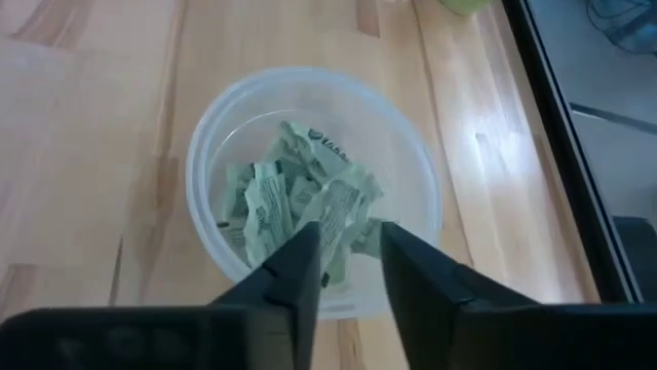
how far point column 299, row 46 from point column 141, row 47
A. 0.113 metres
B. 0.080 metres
A

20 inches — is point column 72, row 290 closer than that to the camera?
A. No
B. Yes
B

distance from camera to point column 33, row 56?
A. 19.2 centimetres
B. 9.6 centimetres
A

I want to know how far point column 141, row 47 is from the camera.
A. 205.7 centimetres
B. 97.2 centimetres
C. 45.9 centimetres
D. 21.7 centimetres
D

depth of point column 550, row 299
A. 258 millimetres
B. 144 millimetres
A

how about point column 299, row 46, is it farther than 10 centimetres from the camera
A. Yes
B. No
A

